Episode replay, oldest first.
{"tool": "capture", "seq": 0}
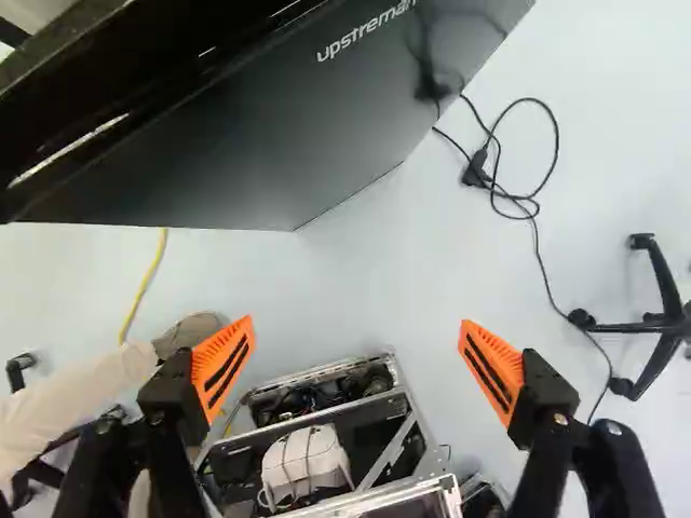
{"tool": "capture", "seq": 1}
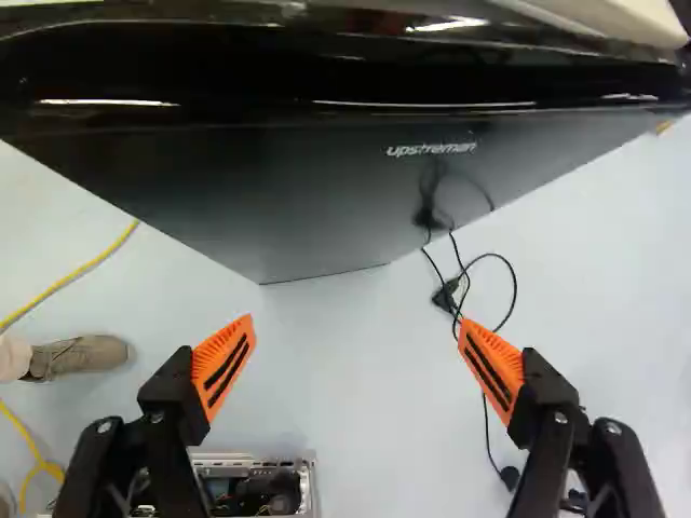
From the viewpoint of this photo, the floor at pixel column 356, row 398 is 86.4 centimetres away.
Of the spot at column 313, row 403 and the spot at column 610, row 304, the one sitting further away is the spot at column 610, row 304.
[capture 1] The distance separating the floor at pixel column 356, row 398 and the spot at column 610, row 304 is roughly 121.2 centimetres.
